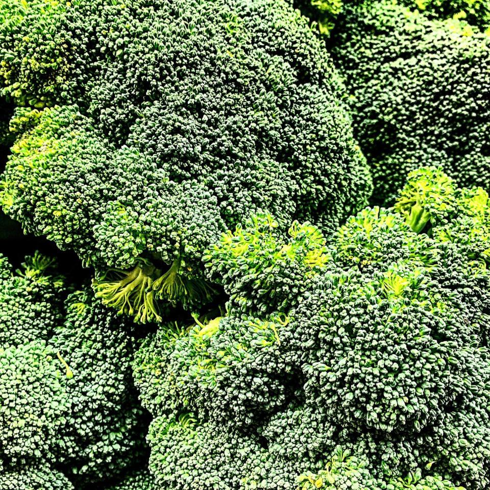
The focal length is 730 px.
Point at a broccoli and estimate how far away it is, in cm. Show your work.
Pixel: (340, 350)
Opposite edges: (151, 435), (488, 287)
Apparent size = sqrt((488 - 151)^2 + (435 - 287)^2) = 368 px
True size: about 11.2 cm
Depth = focal length * true size / apparent size = 730 * 11.2 / 368 = 22.2 cm
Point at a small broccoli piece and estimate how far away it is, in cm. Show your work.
Pixel: (97, 392)
Opposite edges: (88, 288), (102, 480)
Apparent size = sqrt((102 - 88)^2 + (480 - 288)^2) = 193 px
True size: about 6.7 cm
Depth = focal length * true size / apparent size = 730 * 6.7 / 193 = 25.3 cm
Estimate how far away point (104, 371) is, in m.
0.256
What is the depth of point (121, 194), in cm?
23.8
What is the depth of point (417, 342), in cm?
20.8
